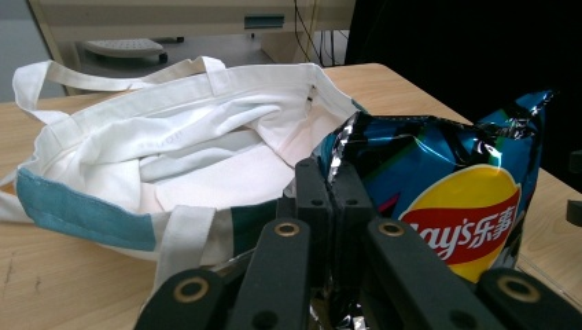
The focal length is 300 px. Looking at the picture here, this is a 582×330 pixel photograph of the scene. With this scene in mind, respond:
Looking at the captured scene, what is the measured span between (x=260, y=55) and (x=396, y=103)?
1.652 meters

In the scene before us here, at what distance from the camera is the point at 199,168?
0.353 meters

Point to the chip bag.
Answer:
(453, 200)

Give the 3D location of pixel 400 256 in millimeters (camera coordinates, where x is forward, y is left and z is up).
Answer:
(63, -23, -19)

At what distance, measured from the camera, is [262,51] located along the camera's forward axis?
2.080 m

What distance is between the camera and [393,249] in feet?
0.214

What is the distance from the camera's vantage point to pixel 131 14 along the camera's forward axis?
1.223 metres

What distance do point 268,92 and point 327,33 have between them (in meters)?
1.605

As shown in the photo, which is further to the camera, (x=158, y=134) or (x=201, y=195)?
(x=158, y=134)

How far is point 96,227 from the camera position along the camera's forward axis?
0.591 ft

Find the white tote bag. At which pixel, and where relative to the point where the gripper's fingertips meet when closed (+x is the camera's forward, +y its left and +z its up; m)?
[172,138], offset (0.234, 0.149, 0.039)

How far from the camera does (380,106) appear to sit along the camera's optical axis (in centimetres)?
54.0

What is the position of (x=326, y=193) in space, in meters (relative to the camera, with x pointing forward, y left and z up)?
(0.091, -0.011, -0.008)

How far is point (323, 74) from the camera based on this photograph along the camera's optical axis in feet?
1.085

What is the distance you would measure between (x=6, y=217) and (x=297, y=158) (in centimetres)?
29.5

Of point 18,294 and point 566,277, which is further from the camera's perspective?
point 566,277

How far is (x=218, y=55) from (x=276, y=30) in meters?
0.595

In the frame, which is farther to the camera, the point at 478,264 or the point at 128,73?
the point at 128,73

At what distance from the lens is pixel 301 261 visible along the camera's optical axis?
0.202 ft
